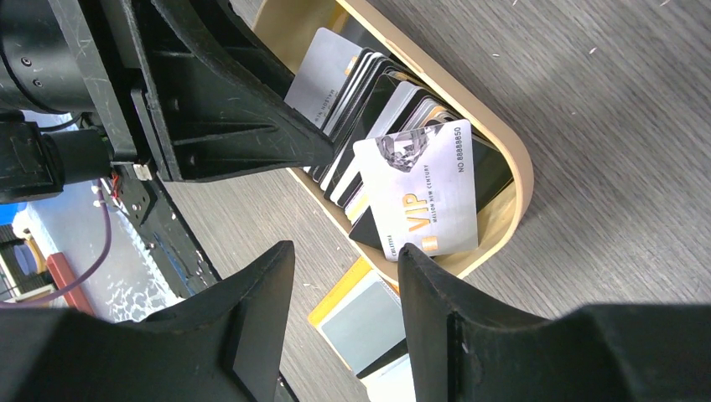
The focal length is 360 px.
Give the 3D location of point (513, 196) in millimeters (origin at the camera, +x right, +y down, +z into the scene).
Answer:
(78, -4, 174)

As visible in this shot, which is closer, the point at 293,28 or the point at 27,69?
the point at 27,69

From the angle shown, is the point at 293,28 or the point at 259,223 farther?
the point at 259,223

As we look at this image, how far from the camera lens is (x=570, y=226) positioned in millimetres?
187

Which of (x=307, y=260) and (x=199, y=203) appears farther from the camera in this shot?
(x=199, y=203)

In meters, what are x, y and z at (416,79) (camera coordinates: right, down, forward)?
(0.033, -0.063, 0.181)

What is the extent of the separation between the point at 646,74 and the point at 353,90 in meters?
0.133

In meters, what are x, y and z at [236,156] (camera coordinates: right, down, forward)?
(-0.058, -0.025, 0.185)

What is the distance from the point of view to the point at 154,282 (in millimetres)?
498

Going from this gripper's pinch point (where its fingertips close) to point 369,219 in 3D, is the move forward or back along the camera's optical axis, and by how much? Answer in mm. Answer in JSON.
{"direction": "forward", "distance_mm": 58}

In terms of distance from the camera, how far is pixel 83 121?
0.471 metres

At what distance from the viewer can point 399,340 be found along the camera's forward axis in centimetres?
26.3

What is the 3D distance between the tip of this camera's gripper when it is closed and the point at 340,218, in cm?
7.2

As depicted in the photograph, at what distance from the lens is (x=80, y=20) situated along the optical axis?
12.6 cm

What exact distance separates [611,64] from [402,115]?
0.310ft

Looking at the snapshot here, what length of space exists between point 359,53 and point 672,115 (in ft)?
0.478

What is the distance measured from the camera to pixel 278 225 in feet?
1.050

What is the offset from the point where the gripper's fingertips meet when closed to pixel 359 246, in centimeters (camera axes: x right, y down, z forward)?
(0.8, 0.6, 6.6)

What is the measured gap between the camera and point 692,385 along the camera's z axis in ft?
0.098

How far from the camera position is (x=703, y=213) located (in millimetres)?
156

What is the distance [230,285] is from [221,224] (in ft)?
0.964

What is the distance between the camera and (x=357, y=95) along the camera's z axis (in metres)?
0.195

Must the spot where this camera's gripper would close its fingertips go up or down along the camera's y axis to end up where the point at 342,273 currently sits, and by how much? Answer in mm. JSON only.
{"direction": "down", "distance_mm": 36}

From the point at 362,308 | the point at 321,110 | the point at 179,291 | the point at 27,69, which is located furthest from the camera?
the point at 179,291

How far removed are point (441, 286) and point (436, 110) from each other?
0.333ft

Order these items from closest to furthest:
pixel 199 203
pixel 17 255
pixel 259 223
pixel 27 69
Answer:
1. pixel 27 69
2. pixel 259 223
3. pixel 199 203
4. pixel 17 255

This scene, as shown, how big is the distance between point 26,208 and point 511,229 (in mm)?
1006
